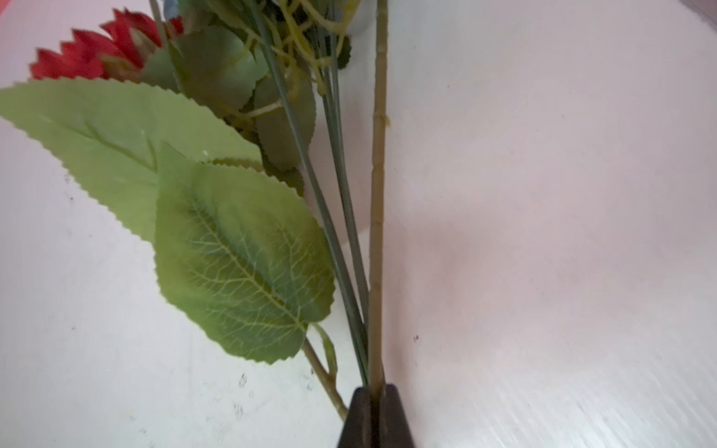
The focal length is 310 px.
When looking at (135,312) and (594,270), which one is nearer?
(594,270)

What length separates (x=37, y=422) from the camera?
0.214 metres

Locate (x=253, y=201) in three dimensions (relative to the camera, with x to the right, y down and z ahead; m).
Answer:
(-0.034, -0.007, 0.106)

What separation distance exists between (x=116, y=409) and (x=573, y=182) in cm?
26.4

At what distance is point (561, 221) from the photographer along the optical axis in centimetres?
11.9

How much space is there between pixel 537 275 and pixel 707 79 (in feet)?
0.294

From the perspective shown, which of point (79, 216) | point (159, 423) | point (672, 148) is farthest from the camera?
point (79, 216)

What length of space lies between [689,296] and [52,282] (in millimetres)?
341

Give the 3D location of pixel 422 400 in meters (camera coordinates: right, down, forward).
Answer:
(0.028, 0.071, 0.132)

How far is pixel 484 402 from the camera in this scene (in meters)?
0.123

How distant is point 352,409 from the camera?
7.7cm

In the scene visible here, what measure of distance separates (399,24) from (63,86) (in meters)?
0.129

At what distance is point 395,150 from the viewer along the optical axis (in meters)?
0.144

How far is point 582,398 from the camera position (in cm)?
11.2

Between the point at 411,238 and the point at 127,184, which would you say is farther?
the point at 411,238

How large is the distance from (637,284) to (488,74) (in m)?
0.097

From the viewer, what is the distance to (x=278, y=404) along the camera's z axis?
15.5 centimetres

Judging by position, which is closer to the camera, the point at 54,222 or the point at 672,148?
the point at 672,148

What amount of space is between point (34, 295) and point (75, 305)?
42 mm

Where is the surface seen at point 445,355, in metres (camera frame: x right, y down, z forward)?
(0.037, 0.052, 0.130)

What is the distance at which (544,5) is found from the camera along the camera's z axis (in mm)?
128

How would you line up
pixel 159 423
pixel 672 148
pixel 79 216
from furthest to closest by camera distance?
pixel 79 216
pixel 159 423
pixel 672 148

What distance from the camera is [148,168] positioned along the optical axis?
111mm
